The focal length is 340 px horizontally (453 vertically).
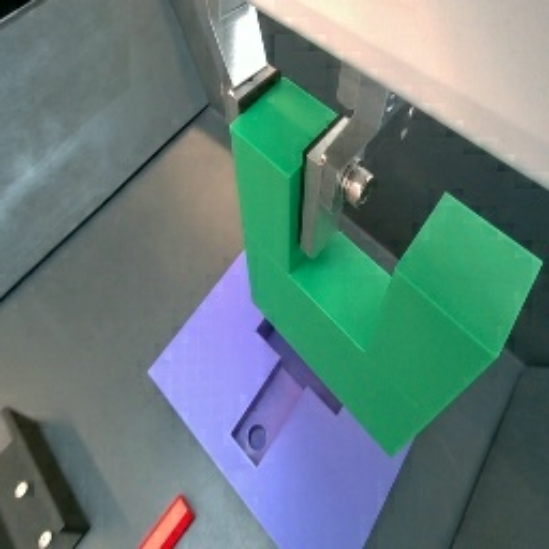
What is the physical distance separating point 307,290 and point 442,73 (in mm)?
95

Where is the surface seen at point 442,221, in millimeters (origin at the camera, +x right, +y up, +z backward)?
(54, 12, -103)

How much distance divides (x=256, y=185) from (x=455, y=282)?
0.244ft

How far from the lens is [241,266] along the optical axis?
386 millimetres

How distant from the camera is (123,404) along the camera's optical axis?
384 millimetres

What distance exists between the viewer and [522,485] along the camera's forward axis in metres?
0.30

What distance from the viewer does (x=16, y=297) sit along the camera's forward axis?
0.45 meters

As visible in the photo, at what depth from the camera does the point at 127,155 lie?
20.25 inches

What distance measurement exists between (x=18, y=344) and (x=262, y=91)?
444 millimetres

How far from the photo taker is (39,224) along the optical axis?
0.46 meters

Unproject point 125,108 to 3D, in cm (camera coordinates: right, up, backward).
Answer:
(-22.0, 19.1, -51.1)

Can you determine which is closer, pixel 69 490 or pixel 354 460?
pixel 354 460

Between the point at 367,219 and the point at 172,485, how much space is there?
1.087 ft

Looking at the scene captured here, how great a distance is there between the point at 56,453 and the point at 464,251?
0.43m

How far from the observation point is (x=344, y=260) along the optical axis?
156 millimetres

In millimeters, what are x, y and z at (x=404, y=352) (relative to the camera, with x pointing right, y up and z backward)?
(47, -21, -116)

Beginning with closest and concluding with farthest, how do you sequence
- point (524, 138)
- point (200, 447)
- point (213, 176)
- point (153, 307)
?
point (524, 138) → point (200, 447) → point (153, 307) → point (213, 176)

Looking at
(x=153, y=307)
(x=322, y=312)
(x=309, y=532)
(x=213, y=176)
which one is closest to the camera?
(x=322, y=312)

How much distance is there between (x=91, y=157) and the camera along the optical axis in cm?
49.0

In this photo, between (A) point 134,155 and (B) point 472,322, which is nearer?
(B) point 472,322

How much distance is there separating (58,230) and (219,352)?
0.979ft

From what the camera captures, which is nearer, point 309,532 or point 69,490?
point 309,532

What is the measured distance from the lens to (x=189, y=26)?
0.52 m
